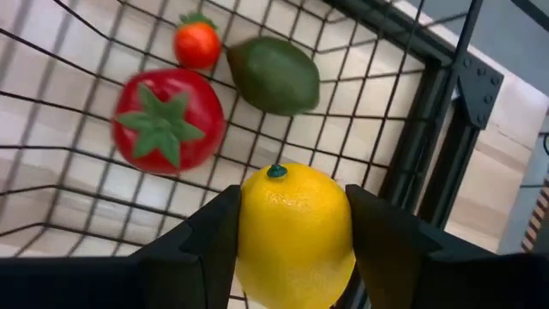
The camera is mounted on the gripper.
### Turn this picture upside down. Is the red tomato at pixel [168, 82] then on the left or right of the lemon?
right

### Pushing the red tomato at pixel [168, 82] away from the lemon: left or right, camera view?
left

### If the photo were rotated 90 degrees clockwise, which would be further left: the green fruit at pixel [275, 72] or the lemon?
the lemon

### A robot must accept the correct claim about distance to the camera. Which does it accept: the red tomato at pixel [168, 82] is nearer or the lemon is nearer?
the lemon is nearer

